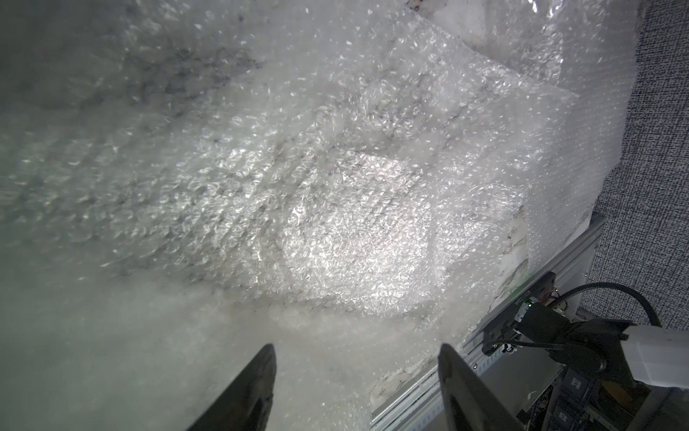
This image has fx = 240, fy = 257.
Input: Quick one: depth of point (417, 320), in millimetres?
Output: 305mm
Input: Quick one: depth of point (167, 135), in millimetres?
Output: 132mm
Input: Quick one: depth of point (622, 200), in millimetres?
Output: 503mm
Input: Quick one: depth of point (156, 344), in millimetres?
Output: 164mm
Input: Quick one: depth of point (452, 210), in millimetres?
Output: 270mm
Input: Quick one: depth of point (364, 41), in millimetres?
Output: 167mm
